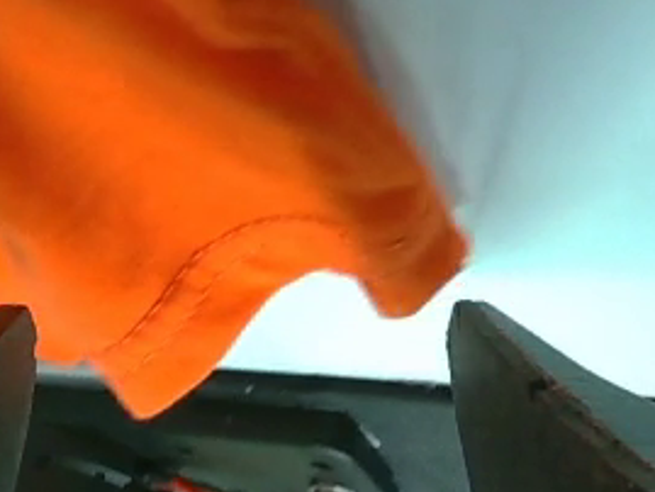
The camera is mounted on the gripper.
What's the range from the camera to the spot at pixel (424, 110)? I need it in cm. 12.6 cm
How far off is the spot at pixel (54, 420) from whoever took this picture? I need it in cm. 26.3 cm
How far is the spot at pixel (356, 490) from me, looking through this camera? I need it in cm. 28.0 cm
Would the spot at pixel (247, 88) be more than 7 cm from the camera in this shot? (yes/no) yes
